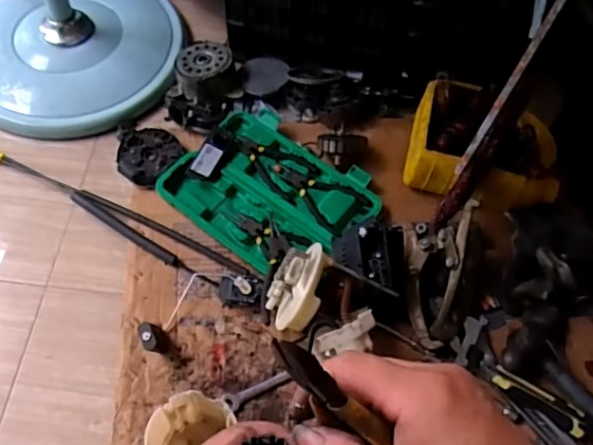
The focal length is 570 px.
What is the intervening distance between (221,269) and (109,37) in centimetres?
52.1

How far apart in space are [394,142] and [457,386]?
2.530 ft

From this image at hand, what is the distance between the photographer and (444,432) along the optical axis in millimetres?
223

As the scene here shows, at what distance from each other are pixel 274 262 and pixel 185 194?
189mm

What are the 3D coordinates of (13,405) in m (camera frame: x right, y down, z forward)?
(-0.370, 0.239, 0.736)

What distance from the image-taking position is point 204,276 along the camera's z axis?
32.70 inches

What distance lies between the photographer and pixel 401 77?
3.315 feet

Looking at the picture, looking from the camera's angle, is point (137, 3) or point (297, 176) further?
point (137, 3)

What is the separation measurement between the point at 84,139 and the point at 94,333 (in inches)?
14.27

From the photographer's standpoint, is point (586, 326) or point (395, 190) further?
point (395, 190)

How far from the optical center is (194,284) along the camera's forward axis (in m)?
0.823

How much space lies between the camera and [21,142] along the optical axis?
978 millimetres

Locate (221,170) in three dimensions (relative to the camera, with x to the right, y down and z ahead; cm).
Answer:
(-11.9, -8.3, 91.3)

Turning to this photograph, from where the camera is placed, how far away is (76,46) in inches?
40.81

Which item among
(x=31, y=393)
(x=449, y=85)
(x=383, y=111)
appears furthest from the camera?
(x=383, y=111)

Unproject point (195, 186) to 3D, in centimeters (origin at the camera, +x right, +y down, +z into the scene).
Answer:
(-15.8, -5.6, 90.0)

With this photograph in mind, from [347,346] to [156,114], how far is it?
561mm

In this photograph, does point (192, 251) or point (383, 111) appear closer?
point (192, 251)

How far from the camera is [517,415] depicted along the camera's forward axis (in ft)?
2.451

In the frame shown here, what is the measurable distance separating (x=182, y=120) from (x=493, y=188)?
20.22 inches

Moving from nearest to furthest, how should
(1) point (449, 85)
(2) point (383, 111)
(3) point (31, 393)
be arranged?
(3) point (31, 393)
(1) point (449, 85)
(2) point (383, 111)

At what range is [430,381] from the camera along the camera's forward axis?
0.780ft

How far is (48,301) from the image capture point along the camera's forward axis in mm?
818
